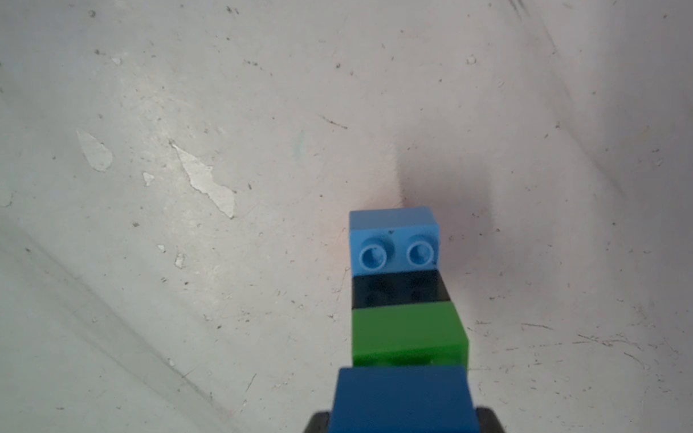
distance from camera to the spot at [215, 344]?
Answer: 0.216 m, roughly.
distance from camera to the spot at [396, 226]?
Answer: 0.132 m, roughly.
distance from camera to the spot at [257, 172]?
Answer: 0.185 m, roughly.
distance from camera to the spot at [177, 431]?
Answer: 0.236 m, roughly.
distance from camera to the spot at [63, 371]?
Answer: 0.223 m, roughly.
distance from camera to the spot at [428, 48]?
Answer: 0.164 m, roughly.
